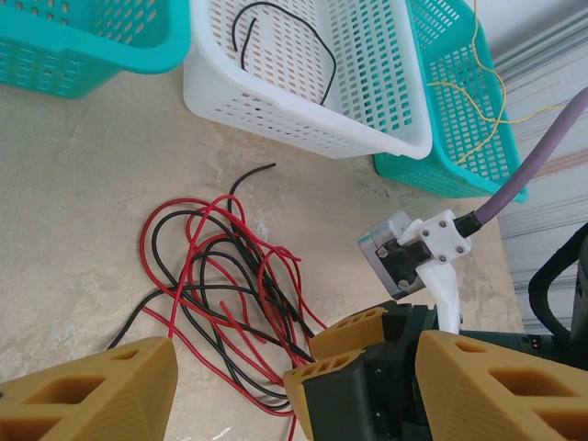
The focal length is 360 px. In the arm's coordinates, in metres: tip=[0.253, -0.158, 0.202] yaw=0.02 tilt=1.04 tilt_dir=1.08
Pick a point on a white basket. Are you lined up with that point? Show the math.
White basket: at (374, 112)
Spot straight below the gripper: (103, 358)
Gap right in the image ~ 0.218 m
Gap up in the image ~ 0.266 m
Image right, in the arm's axes = (cos(yaw), sin(yaw)) = (cos(0.02), sin(0.02)) = (1.000, 0.020)
Image up, in the arm's axes = (-sin(yaw), cos(yaw)) = (-0.020, 1.000)
Move = gap right * image right + gap up * image up = 0.218 * (1.000, 0.020) + 0.266 * (-0.020, 1.000) = (0.213, 0.270) m
Target = tip + move = (0.253, -0.158) + (0.213, 0.270) = (0.466, 0.112) m
Length of the move = sqrt(0.213**2 + 0.270**2) = 0.344 m
Lined up (within 0.02 m)? 0.344 >= 0.02, so no
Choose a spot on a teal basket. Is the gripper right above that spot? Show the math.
Teal basket: at (64, 48)
Spot straight below the gripper: (103, 358)
Gap right in the image ~ -0.068 m
Gap up in the image ~ 0.127 m
Image right, in the arm's axes = (cos(yaw), sin(yaw)) = (cos(0.02), sin(0.02)) = (1.000, 0.020)
Image up, in the arm's axes = (-sin(yaw), cos(yaw)) = (-0.020, 1.000)
Move = gap right * image right + gap up * image up = -0.068 * (1.000, 0.020) + 0.127 * (-0.020, 1.000) = (-0.071, 0.126) m
Target = tip + move = (0.253, -0.158) + (-0.071, 0.126) = (0.182, -0.032) m
Length of the move = sqrt((-0.071)**2 + 0.126**2) = 0.145 m
Lined up (within 0.02 m)? 0.145 >= 0.02, so no
